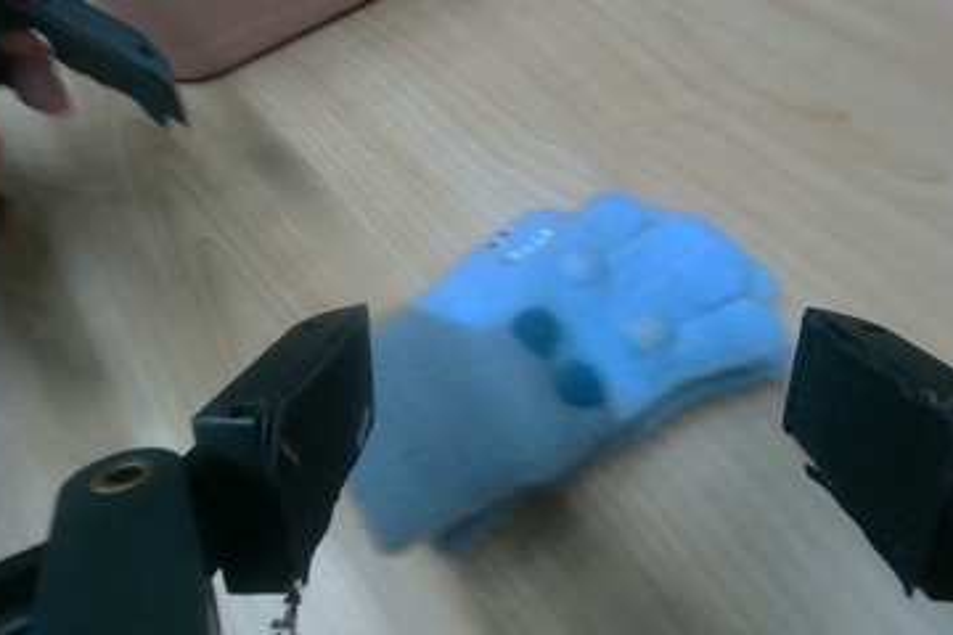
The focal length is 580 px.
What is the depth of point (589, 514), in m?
0.154
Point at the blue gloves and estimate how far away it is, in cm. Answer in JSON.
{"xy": [586, 355], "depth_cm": 16.1}
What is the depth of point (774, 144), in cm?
22.0
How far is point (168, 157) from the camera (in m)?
0.240
